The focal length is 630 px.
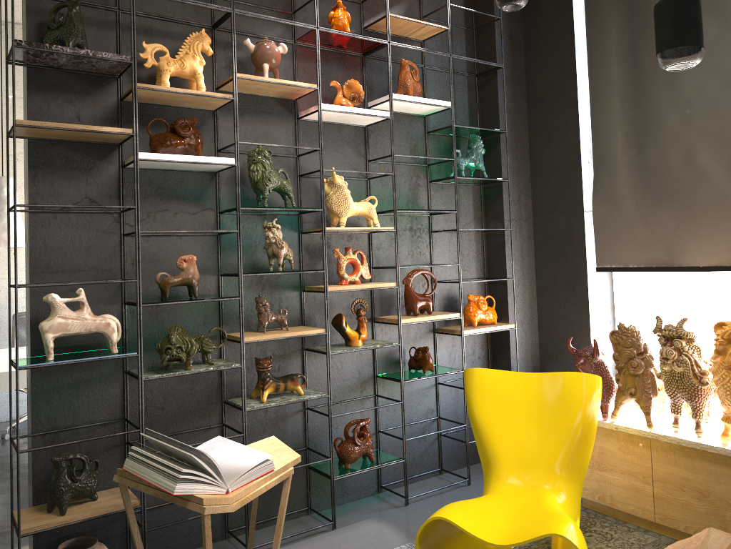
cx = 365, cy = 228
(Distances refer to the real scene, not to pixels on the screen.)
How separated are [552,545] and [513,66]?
10.2ft

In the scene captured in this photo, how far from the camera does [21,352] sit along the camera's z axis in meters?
2.89

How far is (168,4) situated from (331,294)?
6.02ft

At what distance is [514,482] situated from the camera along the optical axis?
2858 mm

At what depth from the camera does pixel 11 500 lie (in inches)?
109

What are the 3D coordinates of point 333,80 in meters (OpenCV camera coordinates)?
(-0.20, -0.91, 3.88)

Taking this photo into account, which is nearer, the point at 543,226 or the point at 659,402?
the point at 659,402

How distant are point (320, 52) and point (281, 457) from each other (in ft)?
7.66

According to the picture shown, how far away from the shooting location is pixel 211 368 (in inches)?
121

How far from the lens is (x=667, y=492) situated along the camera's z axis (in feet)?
10.2

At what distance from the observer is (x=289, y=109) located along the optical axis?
12.1 feet

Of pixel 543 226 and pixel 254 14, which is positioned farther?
pixel 543 226

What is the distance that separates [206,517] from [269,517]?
124 cm

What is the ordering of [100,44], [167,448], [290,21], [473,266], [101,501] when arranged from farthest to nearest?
[473,266]
[290,21]
[100,44]
[101,501]
[167,448]

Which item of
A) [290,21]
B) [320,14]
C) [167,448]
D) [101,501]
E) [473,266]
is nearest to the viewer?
[167,448]

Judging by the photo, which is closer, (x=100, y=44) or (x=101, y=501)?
(x=101, y=501)

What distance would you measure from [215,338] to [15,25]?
180 centimetres

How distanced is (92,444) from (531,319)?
2930 mm

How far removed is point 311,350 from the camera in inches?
141

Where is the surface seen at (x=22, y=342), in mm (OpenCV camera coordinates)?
(-1575, 520, 2899)

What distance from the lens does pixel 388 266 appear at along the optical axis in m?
4.04

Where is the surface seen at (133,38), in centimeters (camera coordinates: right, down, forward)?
(-108, -88, 294)

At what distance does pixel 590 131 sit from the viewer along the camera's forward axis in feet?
14.1
